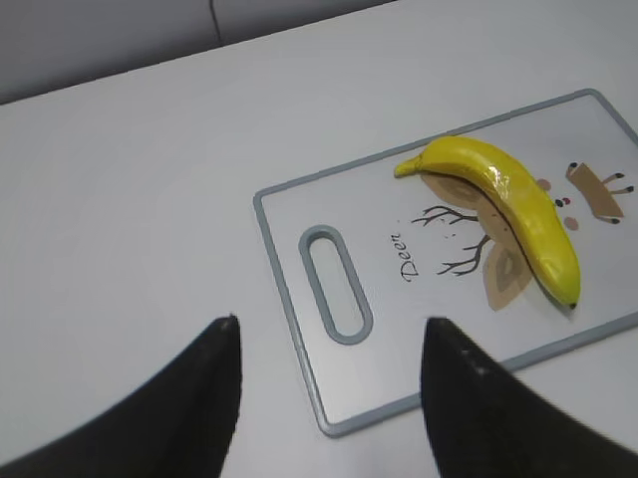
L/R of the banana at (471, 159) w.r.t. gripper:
right
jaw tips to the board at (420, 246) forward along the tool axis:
11.6 inches
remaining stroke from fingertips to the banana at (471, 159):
12.7 inches
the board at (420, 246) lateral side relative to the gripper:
right
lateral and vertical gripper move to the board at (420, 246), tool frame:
3.3 inches right and 3.8 inches down
